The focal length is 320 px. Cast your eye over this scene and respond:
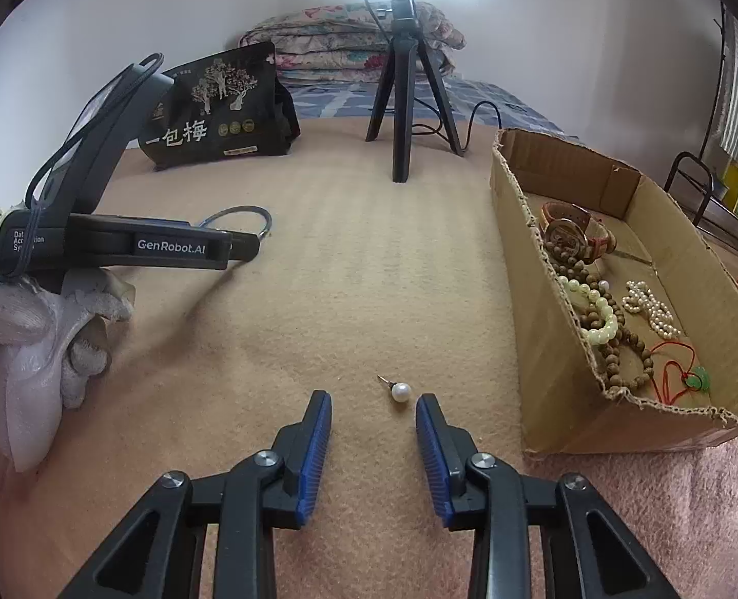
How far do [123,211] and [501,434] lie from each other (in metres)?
0.422

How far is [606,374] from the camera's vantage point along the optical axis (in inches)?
4.47

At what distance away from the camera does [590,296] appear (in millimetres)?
152

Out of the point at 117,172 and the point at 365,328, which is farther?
the point at 117,172

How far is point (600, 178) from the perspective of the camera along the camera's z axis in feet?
0.754

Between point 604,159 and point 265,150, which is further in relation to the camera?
point 265,150

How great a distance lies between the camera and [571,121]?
1214mm

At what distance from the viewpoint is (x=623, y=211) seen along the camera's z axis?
238 millimetres

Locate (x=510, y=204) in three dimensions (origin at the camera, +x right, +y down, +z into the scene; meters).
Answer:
(0.079, -0.055, 0.160)

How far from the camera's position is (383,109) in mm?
343

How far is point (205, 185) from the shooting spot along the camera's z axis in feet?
0.984

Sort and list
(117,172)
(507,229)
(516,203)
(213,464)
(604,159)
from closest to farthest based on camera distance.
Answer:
(213,464)
(516,203)
(507,229)
(604,159)
(117,172)

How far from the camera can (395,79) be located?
258mm

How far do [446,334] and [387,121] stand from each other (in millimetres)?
410

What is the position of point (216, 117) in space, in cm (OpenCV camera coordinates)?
(-18.9, -23.2, 31.5)

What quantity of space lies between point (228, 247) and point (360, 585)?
0.165m

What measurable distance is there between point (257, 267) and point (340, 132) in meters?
0.300

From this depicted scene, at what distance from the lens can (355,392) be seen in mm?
136

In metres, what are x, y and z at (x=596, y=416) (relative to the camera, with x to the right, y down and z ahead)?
(0.067, 0.033, 0.070)

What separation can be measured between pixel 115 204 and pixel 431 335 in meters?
0.418

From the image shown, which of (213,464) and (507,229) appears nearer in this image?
(213,464)

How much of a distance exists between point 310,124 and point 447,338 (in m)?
0.423

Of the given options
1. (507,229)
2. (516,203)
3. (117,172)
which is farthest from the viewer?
(117,172)
